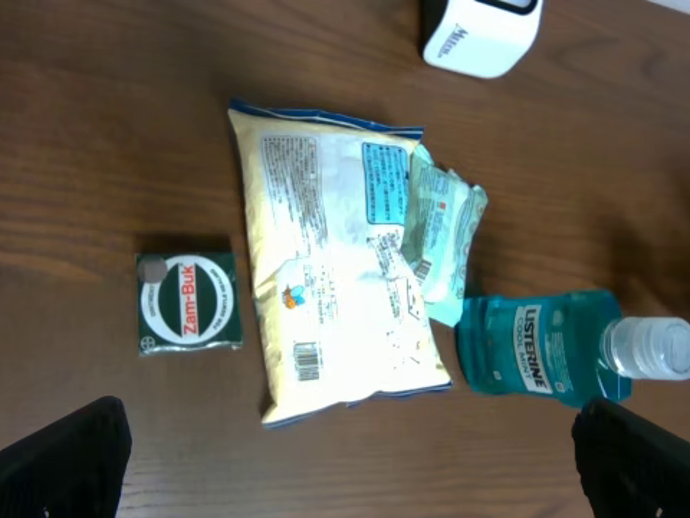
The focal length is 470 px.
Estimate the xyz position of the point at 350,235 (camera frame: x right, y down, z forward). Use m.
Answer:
(0.003, -0.015, 0.295)

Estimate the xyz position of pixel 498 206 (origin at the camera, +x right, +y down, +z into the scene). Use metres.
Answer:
(0.137, -0.047, 0.418)

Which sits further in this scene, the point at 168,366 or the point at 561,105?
the point at 561,105

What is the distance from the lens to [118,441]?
0.300 feet

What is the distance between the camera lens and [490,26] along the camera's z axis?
376mm

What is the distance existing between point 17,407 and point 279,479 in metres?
0.167

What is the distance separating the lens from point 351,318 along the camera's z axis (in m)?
0.306

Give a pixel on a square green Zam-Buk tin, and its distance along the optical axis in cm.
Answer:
(186,304), 29.1 cm

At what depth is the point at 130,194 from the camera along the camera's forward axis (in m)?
0.314

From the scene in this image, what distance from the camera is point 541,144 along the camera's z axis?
44.9cm

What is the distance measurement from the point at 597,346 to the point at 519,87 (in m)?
0.286

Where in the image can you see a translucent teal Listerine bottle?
(545,346)

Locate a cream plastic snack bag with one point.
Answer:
[332, 272]

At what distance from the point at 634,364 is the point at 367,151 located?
7.65 inches

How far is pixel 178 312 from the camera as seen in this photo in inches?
11.37

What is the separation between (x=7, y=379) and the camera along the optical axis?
274 millimetres

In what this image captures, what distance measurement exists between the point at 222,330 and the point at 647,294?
16.50 inches

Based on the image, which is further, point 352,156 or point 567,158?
point 567,158

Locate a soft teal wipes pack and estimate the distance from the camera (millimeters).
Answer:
[442, 230], 354 millimeters

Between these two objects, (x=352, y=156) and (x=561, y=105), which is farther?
(x=561, y=105)

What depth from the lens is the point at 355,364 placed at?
303mm
